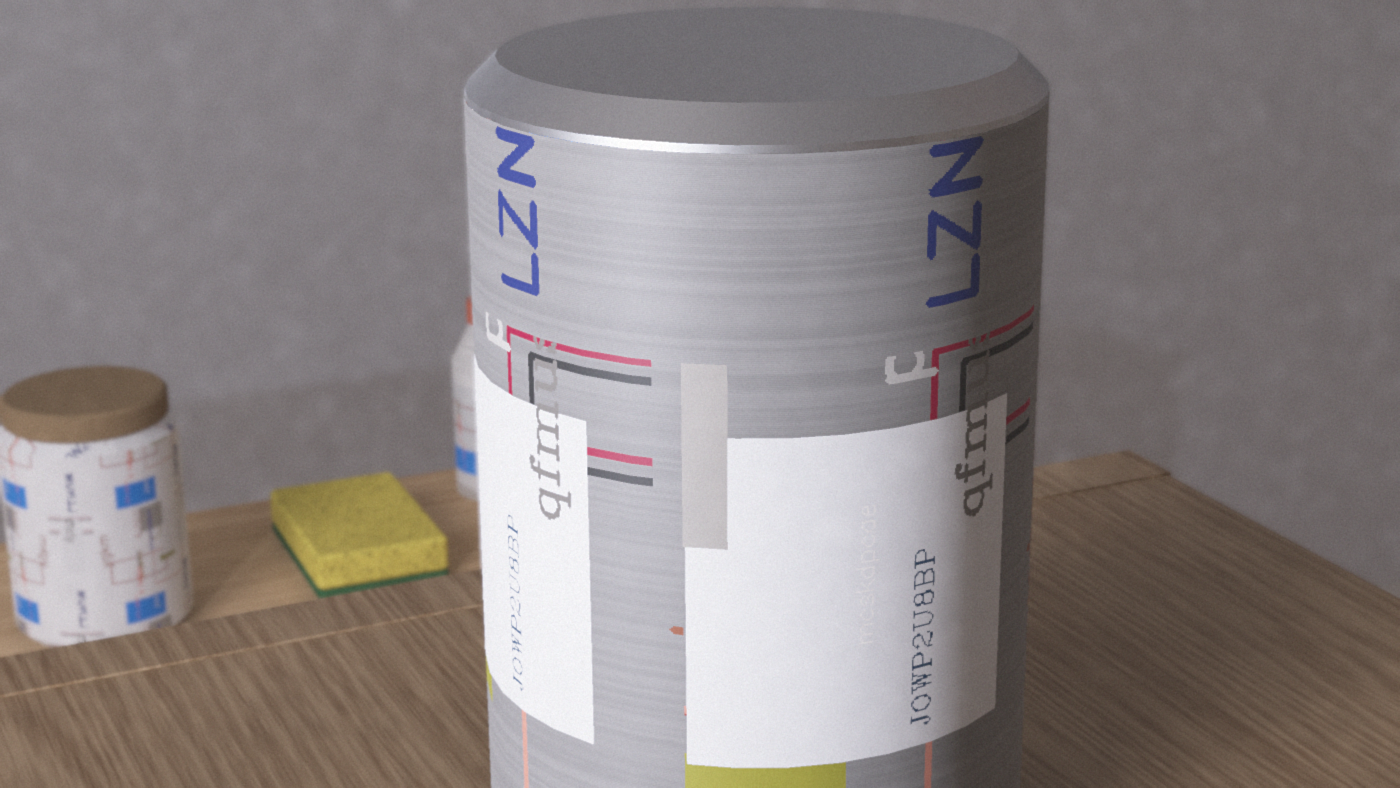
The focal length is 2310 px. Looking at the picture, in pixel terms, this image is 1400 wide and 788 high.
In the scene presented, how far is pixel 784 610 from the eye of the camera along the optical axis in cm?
27.8

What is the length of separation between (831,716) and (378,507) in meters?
1.021

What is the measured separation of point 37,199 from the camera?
2405mm

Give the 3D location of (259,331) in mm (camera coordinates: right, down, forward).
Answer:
(-486, -69, 2551)

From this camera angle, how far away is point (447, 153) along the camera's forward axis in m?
2.584

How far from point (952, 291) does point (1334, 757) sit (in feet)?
0.386

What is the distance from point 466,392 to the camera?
1.343 metres

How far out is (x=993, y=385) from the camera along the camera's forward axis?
0.283m

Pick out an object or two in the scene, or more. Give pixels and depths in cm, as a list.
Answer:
- can [756, 397]: 26.9 cm

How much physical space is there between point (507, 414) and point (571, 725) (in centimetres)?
4.0

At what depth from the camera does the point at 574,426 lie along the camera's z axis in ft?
0.913

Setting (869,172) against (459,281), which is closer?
(869,172)

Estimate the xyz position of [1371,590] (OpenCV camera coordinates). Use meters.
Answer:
(0.117, 0.034, 0.403)

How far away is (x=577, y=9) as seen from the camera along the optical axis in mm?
2600

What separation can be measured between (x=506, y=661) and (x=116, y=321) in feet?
7.417

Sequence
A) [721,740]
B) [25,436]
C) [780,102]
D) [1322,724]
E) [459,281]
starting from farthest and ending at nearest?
[459,281] > [25,436] > [1322,724] > [721,740] > [780,102]

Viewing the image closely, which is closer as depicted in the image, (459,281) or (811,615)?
(811,615)

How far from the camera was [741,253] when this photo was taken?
0.864 feet
